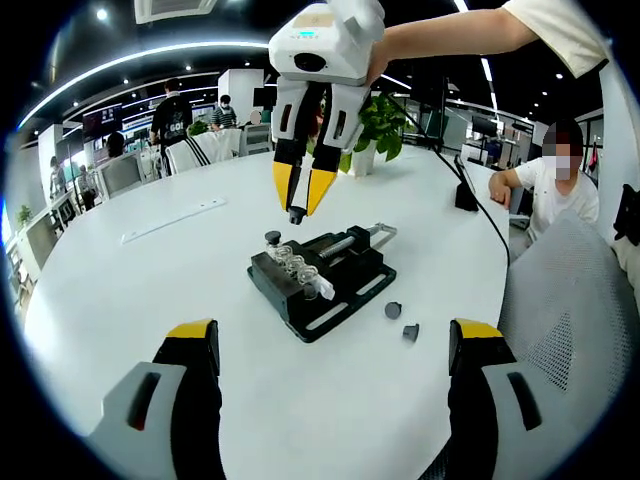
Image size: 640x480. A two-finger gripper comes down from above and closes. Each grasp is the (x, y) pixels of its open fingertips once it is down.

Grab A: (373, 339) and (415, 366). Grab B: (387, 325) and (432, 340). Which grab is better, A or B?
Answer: B

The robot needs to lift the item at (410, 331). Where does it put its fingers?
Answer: [[393, 327], [425, 342]]

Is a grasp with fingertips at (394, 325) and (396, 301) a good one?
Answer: Yes

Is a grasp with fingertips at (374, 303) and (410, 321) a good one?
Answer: Yes

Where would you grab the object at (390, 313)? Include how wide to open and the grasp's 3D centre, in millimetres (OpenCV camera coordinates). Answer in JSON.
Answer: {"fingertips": [[391, 325], [392, 300]], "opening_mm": 36, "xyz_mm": [69, 88, 211]}

